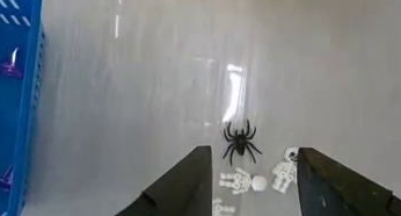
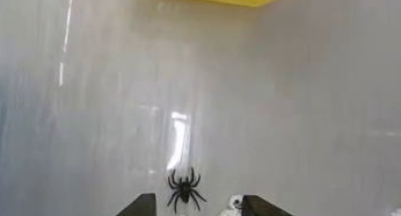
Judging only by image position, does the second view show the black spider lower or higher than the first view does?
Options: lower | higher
lower
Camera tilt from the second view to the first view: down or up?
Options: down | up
down
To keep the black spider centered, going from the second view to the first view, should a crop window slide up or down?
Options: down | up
up
